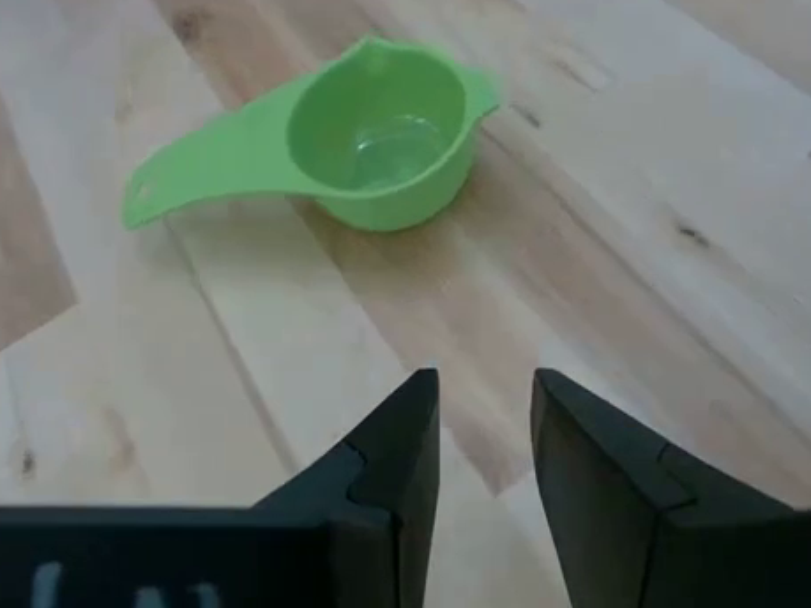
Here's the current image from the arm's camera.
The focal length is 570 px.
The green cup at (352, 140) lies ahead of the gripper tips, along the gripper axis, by 12.7 cm.
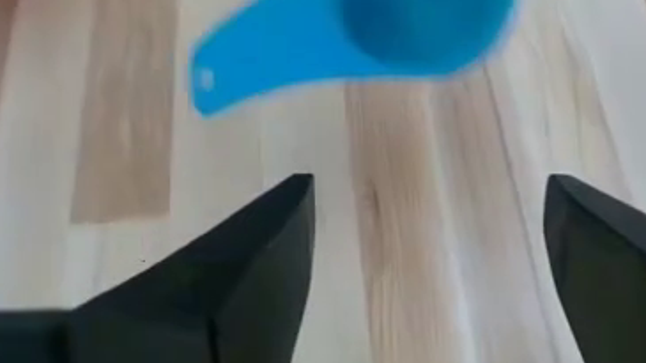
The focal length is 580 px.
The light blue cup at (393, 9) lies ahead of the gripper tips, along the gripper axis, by 7.5 cm.
